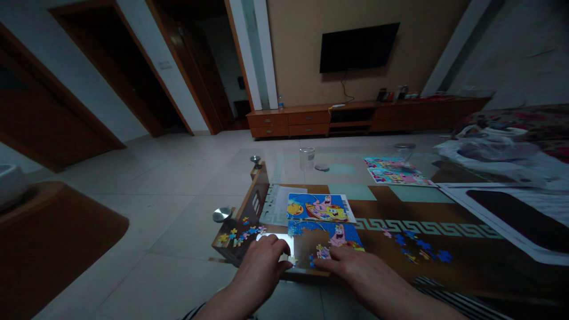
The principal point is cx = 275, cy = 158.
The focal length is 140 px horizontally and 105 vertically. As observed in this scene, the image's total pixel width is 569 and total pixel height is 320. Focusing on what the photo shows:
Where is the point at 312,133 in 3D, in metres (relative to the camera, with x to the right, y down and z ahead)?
(0.448, -0.400, 1.689)

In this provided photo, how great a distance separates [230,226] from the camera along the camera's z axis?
42.7cm

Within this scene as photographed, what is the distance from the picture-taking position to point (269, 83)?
1.674 metres

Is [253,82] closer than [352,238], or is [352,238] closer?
[352,238]

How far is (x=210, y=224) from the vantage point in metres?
0.738

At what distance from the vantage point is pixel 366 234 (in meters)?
0.585

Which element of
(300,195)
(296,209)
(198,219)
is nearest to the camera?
(296,209)

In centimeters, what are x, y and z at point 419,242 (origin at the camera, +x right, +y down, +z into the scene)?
(28.9, 22.3, 27.6)

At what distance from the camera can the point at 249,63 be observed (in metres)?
1.561

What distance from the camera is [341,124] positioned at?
1.608 metres

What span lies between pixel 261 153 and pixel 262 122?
0.493m

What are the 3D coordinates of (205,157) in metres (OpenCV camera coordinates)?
(-0.847, -0.004, 1.686)

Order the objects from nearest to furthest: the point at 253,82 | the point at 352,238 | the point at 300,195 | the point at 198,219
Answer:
the point at 352,238 → the point at 300,195 → the point at 198,219 → the point at 253,82

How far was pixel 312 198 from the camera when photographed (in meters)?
0.407

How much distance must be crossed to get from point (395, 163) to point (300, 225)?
48.6 centimetres

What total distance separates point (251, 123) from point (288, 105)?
0.589 m

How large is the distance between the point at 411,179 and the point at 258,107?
1.849 meters

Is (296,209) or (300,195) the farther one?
(300,195)

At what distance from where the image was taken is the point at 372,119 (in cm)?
154.8

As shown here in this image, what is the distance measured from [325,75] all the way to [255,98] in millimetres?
896

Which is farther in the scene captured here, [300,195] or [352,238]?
[300,195]

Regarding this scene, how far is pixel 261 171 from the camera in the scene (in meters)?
0.725

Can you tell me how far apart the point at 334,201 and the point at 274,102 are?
1815 millimetres
